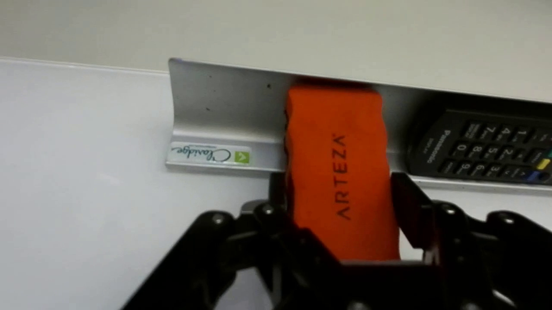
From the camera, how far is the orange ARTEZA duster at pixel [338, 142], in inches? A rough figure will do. 7in
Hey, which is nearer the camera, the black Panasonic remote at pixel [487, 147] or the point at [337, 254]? the point at [337, 254]
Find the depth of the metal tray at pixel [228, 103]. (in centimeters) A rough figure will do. 20cm
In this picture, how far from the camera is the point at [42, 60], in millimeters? 252mm
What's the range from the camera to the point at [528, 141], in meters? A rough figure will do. 0.20m
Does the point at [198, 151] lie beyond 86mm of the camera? yes
